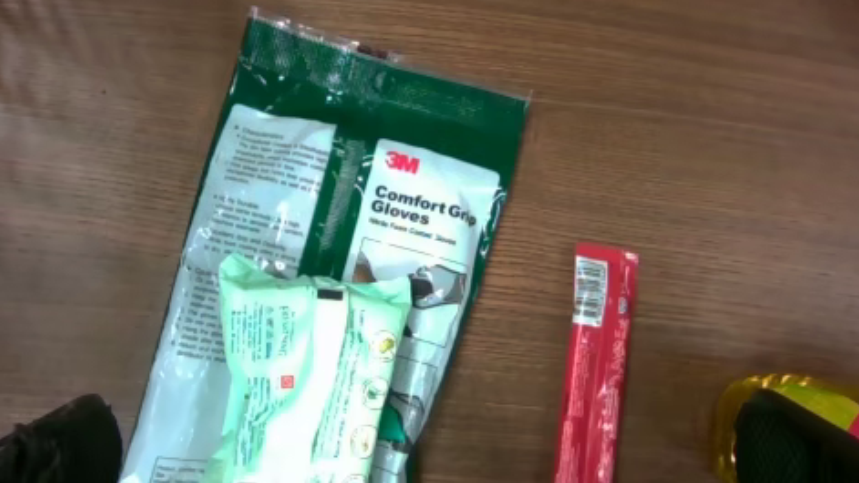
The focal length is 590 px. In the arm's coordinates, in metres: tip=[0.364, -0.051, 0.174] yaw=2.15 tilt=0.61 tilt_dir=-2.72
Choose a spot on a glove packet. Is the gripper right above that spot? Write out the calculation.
Glove packet: pixel (345, 254)
Spot straight below the gripper: (385, 352)
Gap right in the image ≈ -0.018 m
Gap up in the image ≈ 0.042 m
Image right, in the arm's axes = (cos(yaw), sin(yaw)) = (cos(2.15), sin(2.15)) = (-0.547, 0.837)
Image up, in the arm's axes = (-sin(yaw), cos(yaw)) = (-0.837, -0.547)
Move = gap right * image right + gap up * image up = -0.018 * (-0.547, 0.837) + 0.042 * (-0.837, -0.547) = (-0.025, -0.038) m
New position = tip + move = (0.364, -0.051) + (-0.025, -0.038) = (0.339, -0.089) m
Length of the move = sqrt((-0.025)^2 + (-0.038)^2) = 0.045 m
Lined up (within 0.02 m)? 0.045 >= 0.02, so no
